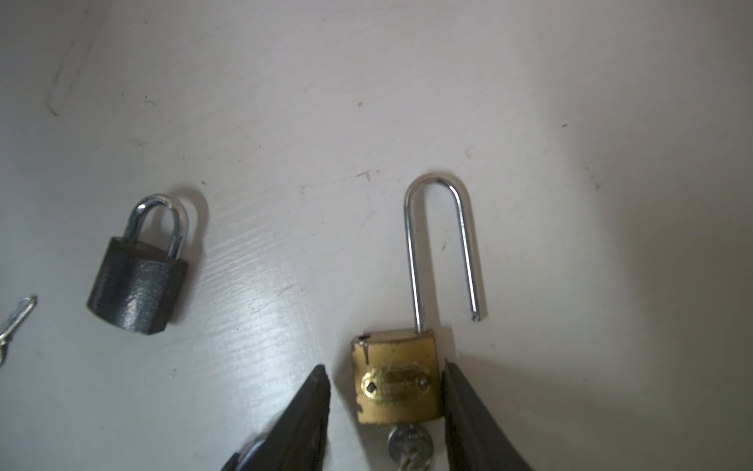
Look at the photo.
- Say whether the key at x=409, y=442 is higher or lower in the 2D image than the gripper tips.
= lower
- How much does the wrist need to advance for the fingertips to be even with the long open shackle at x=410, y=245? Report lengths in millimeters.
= 28
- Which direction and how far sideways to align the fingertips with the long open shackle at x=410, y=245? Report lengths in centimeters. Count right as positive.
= 1.1
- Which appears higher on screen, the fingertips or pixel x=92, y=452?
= the fingertips
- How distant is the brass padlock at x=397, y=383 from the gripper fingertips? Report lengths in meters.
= 0.006
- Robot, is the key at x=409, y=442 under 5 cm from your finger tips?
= yes
